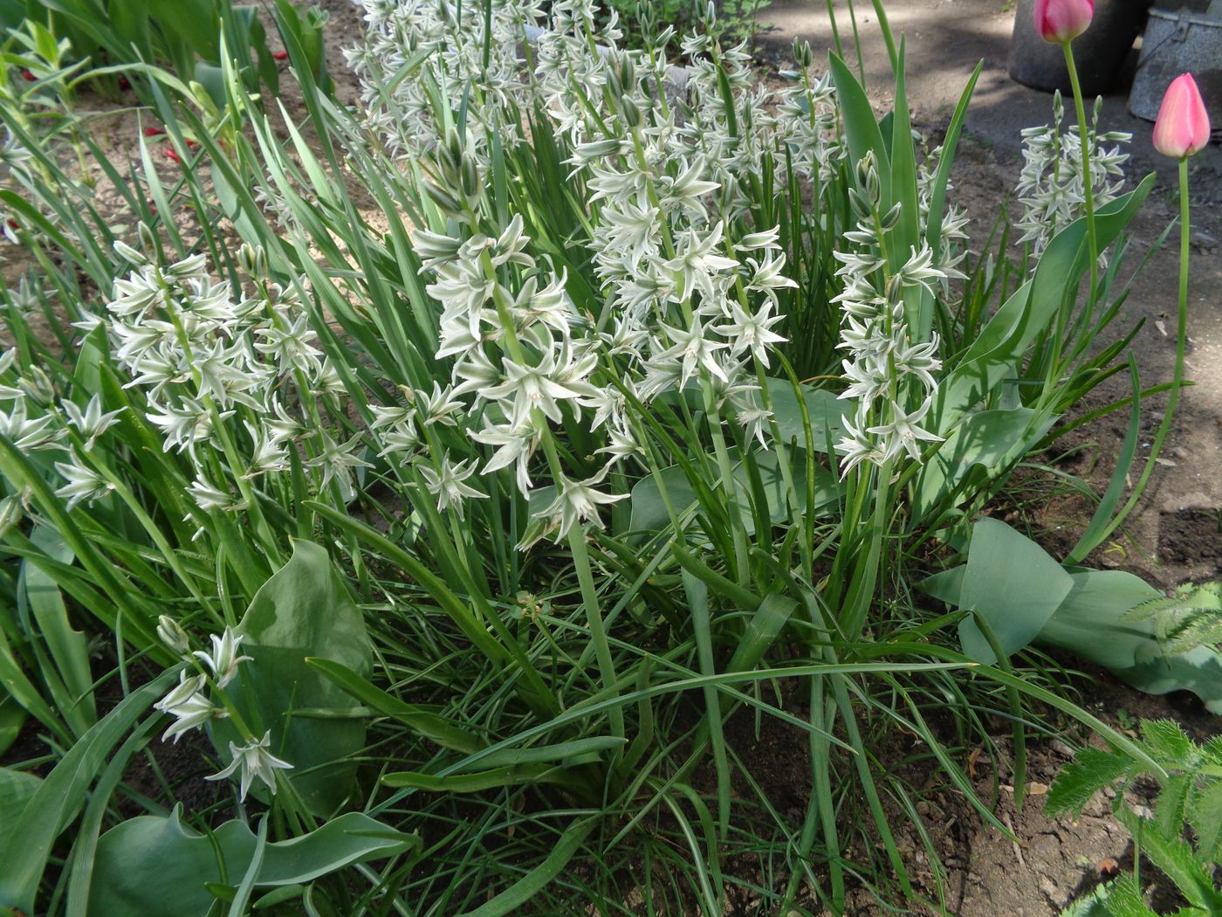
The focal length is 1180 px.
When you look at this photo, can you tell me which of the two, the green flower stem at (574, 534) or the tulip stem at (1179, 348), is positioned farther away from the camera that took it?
The tulip stem
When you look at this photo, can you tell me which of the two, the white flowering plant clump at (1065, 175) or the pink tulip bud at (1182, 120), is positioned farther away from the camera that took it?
The white flowering plant clump
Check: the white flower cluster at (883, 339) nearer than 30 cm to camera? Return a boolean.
False
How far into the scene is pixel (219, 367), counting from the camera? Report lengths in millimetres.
Approximately 721 mm
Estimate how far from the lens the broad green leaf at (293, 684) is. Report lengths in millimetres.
Approximately 754 mm
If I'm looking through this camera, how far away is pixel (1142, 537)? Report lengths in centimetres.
Approximately 105.0 cm
